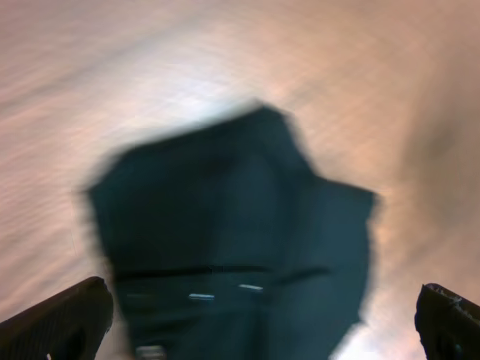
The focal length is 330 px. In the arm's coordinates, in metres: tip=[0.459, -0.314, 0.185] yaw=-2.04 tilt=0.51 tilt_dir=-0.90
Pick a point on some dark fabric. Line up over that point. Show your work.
Dark fabric: pixel (226, 225)
Spot straight below the gripper: (213, 220)
Error right in the picture ≈ 0.011 m
Error up in the picture ≈ -0.004 m
Picture right, in the arm's axes = (cos(yaw), sin(yaw)) = (cos(-2.04), sin(-2.04)) = (-0.452, -0.892)
Picture up, in the arm's axes = (-sin(yaw), cos(yaw)) = (0.892, -0.452)
Move = error right * picture right + error up * picture up = 0.011 * (-0.452, -0.892) + (-0.004) * (0.892, -0.452) = (-0.009, -0.008) m
Goal = tip + move = (0.459, -0.314) + (-0.009, -0.008) = (0.450, -0.322) m
Length of the move = sqrt((-0.009)^2 + (-0.008)^2) = 0.012 m
Lined up before the move (within 0.02 m)? 0.012 < 0.02, so yes
